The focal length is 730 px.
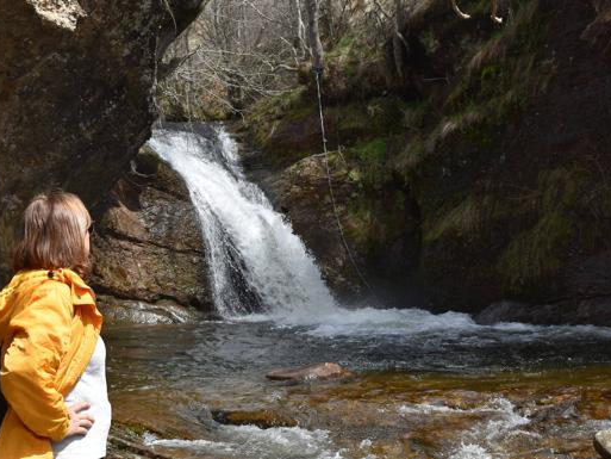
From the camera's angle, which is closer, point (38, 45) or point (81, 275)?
point (81, 275)

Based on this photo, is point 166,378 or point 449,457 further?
point 166,378

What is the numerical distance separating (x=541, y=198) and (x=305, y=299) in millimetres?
4414

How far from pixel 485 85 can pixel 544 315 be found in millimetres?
3573

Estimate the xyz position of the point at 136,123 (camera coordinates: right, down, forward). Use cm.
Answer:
(-216, -135, 935)

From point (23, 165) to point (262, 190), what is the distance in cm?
660

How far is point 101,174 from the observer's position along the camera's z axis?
9544 millimetres

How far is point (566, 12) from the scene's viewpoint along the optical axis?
9.84m

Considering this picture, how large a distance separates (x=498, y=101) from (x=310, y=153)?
4327 mm

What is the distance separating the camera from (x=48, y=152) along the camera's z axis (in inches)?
319

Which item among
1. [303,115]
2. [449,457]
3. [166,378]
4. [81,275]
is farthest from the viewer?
[303,115]

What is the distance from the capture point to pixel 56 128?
26.6 ft

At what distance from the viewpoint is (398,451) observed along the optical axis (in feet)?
15.6

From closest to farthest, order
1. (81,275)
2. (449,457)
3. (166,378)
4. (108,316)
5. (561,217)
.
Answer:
(81,275)
(449,457)
(166,378)
(561,217)
(108,316)

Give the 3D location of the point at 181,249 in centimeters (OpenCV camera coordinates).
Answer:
(-215, 35, 1271)

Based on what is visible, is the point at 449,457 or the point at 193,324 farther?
the point at 193,324

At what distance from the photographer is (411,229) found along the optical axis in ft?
39.9

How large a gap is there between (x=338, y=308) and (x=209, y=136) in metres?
5.70

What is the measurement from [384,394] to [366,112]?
8340mm

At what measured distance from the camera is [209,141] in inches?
620

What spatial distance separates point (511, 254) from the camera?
1031 cm

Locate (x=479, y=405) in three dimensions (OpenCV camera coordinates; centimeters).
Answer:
(131, 133, 550)

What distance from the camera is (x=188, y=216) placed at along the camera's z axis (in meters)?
13.0
